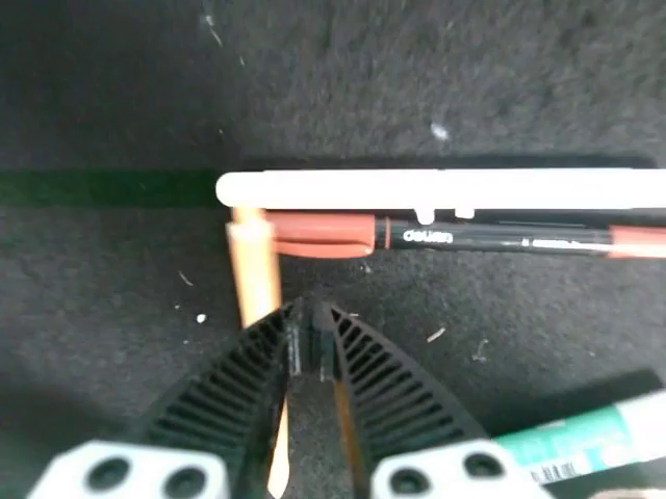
**the white pen at pixel x=437, y=188 further from lens than the green-and-white tube at pixel x=583, y=448
A. No
B. Yes**
A

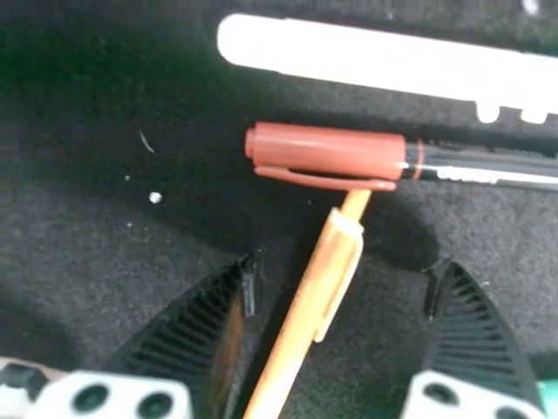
**pixel x=40, y=310 further from lens than pixel x=452, y=128
A. Yes
B. No**
A

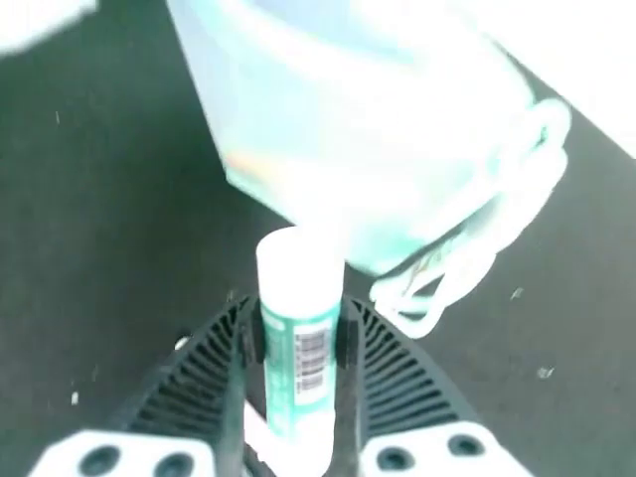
**pixel x=77, y=385 further from lens than the barcode at pixel x=310, y=363
A. No
B. Yes**
B

